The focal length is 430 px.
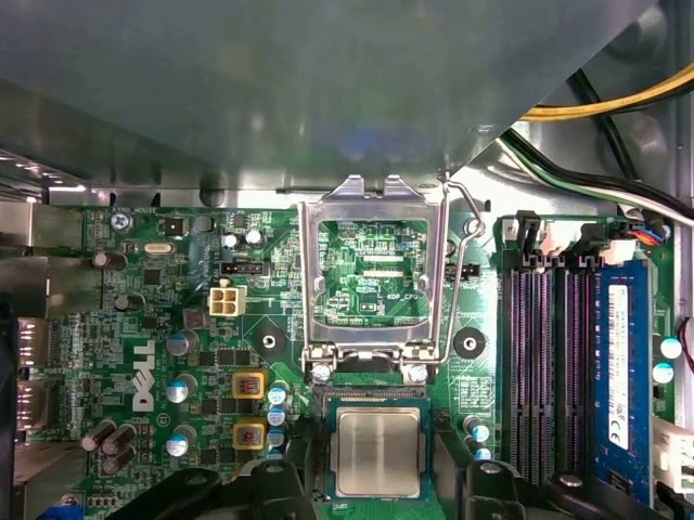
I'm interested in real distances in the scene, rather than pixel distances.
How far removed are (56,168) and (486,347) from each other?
0.531 ft

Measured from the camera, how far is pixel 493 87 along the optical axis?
0.245ft

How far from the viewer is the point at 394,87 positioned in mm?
76

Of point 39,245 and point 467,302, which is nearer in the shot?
point 39,245

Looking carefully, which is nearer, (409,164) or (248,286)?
(409,164)

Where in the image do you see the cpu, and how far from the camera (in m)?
(376, 451), 0.152 m

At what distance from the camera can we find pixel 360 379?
15.7 cm

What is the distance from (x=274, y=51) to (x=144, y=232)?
4.62 inches

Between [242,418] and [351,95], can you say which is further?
[242,418]

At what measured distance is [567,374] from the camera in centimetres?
15.7

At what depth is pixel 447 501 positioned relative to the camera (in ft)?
0.390

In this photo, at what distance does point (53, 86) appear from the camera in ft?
0.253

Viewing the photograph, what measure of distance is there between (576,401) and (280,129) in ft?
0.462

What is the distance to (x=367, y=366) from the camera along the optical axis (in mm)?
158

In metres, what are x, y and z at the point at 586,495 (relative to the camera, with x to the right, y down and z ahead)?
(0.054, 0.052, 0.096)

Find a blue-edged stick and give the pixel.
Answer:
(618, 369)

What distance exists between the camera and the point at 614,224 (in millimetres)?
160

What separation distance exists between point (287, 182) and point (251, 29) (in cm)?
9.5

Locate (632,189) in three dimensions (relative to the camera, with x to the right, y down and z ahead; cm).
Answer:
(10.8, -2.9, 16.1)
